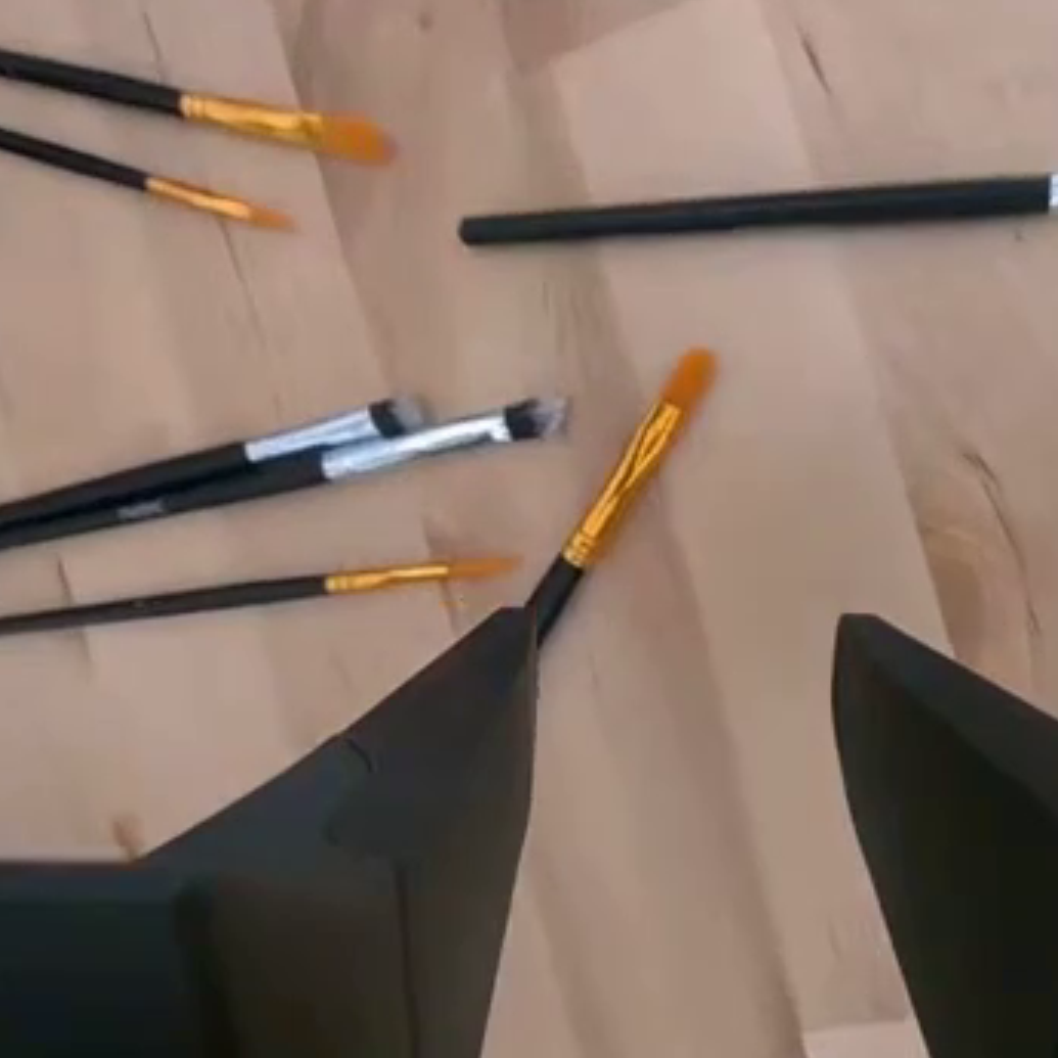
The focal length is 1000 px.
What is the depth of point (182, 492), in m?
0.219
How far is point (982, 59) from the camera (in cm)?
16.5
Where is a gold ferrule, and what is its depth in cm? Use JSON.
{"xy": [654, 437], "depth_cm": 18.5}
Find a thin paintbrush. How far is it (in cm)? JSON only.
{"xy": [348, 136], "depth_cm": 19.9}
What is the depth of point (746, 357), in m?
0.181
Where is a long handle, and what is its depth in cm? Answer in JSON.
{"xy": [973, 197], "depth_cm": 16.5}
